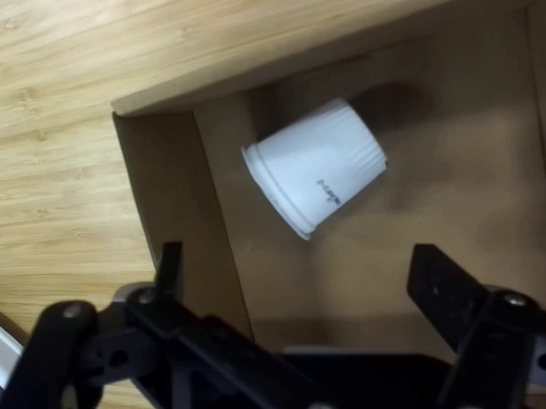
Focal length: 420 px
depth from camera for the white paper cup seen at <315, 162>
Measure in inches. I'd say 6.4 in.
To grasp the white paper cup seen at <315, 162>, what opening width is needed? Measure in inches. 1.8 in
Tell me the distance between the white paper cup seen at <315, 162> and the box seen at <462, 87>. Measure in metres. Looks like 0.072 m.
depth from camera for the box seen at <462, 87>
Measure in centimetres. Roughly 17.3 cm from the viewpoint.
